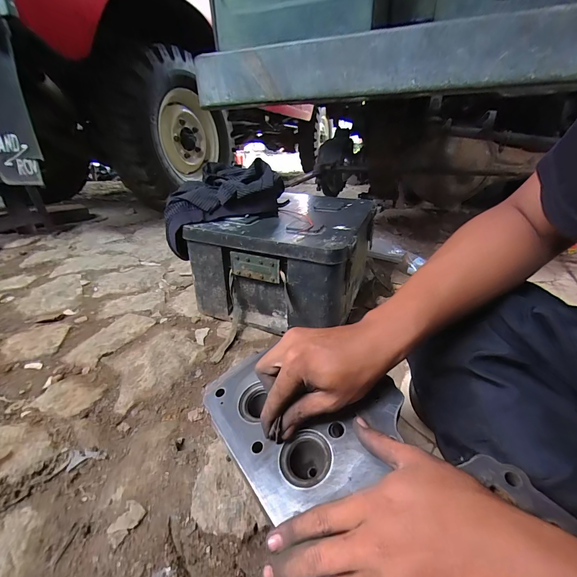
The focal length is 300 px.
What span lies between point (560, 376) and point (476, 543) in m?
0.21

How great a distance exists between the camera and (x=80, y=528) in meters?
0.34

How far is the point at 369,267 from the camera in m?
0.94

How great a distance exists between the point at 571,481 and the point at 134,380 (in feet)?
1.98

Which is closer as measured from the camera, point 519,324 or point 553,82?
point 519,324

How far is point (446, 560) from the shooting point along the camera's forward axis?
18.6cm

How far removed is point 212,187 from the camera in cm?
67.6

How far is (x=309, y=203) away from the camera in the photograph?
79.3 cm

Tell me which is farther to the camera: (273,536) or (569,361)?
(569,361)

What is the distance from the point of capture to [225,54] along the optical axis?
0.63 metres

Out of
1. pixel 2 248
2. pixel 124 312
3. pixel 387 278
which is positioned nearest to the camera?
pixel 124 312

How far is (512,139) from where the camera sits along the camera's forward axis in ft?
2.44

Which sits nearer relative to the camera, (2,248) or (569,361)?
(569,361)

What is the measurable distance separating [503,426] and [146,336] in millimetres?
647

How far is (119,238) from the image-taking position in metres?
1.29

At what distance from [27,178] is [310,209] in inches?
40.45

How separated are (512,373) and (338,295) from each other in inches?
12.87

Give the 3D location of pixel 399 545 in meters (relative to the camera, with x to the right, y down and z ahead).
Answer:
(0.073, 0.169, 0.198)

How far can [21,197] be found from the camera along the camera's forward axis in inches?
53.40

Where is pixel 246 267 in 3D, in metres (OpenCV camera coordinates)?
(-0.089, -0.043, 0.626)

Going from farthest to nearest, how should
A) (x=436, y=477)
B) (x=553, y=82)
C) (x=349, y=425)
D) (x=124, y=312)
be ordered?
1. (x=124, y=312)
2. (x=553, y=82)
3. (x=349, y=425)
4. (x=436, y=477)

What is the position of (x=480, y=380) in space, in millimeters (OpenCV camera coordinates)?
(204, 98, 318)

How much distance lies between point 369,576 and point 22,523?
388mm
